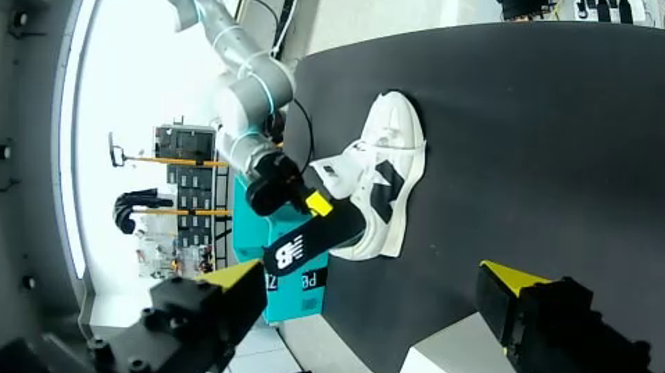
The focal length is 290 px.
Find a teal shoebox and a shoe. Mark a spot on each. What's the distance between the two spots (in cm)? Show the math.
Teal shoebox: at (295, 294), depth ≈ 64.3 cm
Shoe: at (378, 171), depth ≈ 44.6 cm
Offset across the image ≈ 36.8 cm
Depth offset = 64.3 - 44.6 = 19.7 cm
Distance = √(offset across the image² + depth offset²) = √(36.8² + 19.7²) = 41.7 cm
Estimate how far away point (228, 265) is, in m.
3.31
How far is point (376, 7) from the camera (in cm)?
185.3
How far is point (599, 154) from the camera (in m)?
0.25
